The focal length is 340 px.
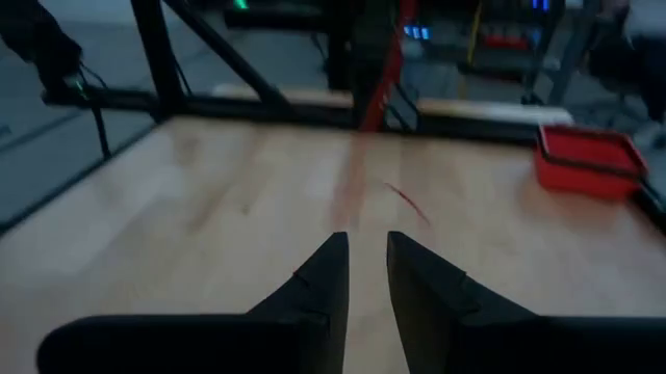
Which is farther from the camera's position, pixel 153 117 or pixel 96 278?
pixel 153 117

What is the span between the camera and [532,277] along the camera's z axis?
1.052ft

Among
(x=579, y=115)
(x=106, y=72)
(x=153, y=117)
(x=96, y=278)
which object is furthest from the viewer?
(x=106, y=72)

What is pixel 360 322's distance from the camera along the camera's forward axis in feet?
0.92

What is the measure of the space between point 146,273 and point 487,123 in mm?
538

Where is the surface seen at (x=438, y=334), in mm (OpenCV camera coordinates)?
(19, 27, 63)

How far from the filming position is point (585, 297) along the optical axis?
0.30m

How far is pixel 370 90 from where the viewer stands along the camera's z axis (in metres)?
0.53

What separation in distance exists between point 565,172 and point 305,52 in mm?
3295

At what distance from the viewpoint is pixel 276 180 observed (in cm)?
44.9

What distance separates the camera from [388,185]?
0.44 metres

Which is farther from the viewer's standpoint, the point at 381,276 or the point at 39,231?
the point at 39,231

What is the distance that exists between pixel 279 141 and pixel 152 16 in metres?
0.28

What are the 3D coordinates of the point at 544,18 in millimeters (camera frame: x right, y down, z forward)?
(1614, -1322, 2581)

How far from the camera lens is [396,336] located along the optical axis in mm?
270

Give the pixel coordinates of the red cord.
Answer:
(353, 197)

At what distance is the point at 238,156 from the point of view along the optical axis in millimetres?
499

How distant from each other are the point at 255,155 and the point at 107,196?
195 mm
